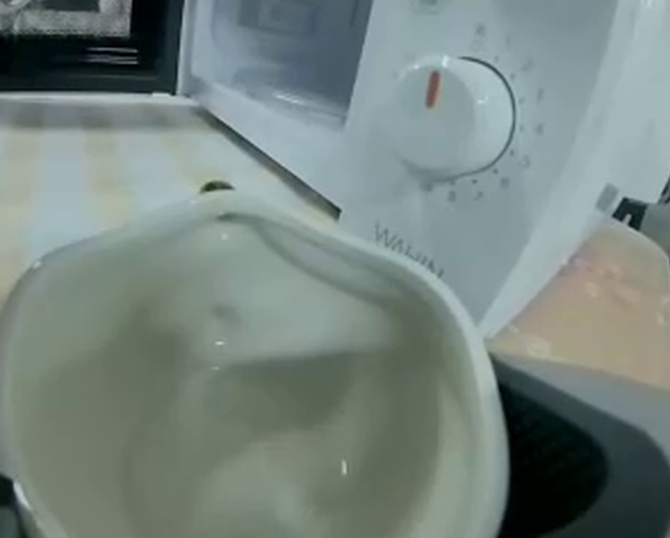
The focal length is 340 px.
(1) Which of the point at (1, 23) and the point at (504, 49) is the camera farther from?
[A] the point at (504, 49)
[B] the point at (1, 23)
Solution: [B] the point at (1, 23)
(2) Give me the range from the camera to the point at (217, 39).
[A] 34.1 cm
[B] 58.9 cm
Solution: [A] 34.1 cm
(3) From this vantage point, how far off is the point at (3, 49)?
[A] 11.2 cm
[B] 5.9 cm
[C] 21.5 cm
Solution: [C] 21.5 cm
(4) The point at (507, 69) is how far from the camera?
[A] 6.3 cm
[B] 9.2 cm
Solution: [B] 9.2 cm
(5) Which sits further from the lens, the point at (292, 51) or the point at (10, 44)?
[A] the point at (10, 44)
[B] the point at (292, 51)
Solution: [B] the point at (292, 51)
(6) Please give distance of the point at (10, 44) from the point at (292, 51).
[A] 238.8 cm
[B] 37.9 cm
[C] 129.2 cm
[D] 70.0 cm
Solution: [B] 37.9 cm
